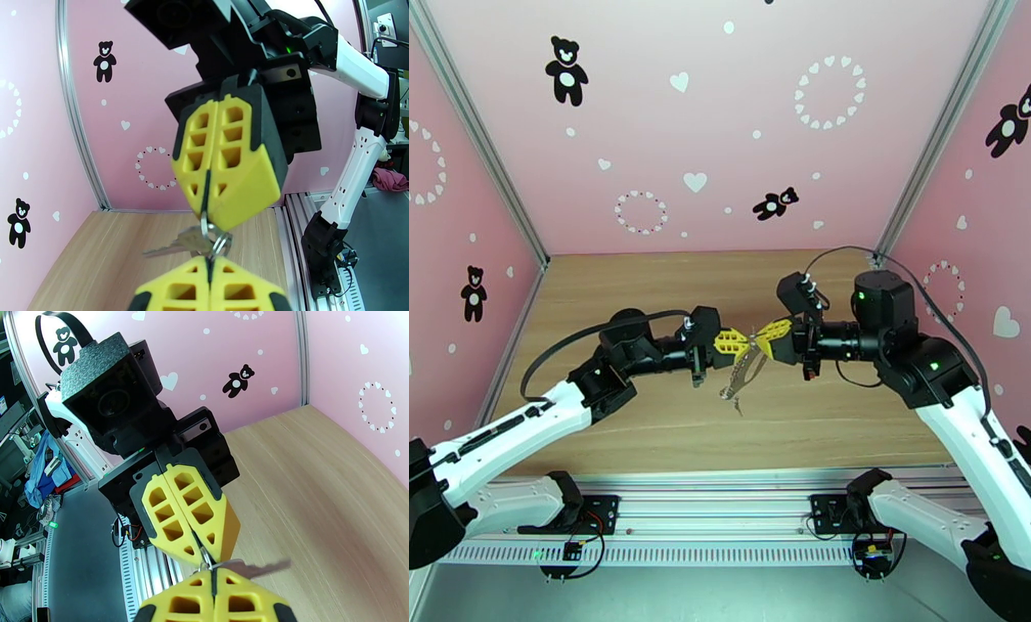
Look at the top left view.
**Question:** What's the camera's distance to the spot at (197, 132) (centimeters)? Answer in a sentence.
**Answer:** The range from the camera to the spot at (197, 132) is 11.8 cm.

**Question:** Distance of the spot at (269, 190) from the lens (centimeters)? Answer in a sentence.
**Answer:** The range from the camera to the spot at (269, 190) is 9.7 cm.

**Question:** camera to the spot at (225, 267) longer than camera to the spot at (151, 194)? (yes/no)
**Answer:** No

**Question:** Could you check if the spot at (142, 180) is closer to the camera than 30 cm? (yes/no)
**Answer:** No

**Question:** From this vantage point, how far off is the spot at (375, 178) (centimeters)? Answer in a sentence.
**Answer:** The distance from the camera to the spot at (375, 178) comes out to 61.3 cm.

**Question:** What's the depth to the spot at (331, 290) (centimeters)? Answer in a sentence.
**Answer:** The z-distance from the camera to the spot at (331, 290) is 32.7 cm.

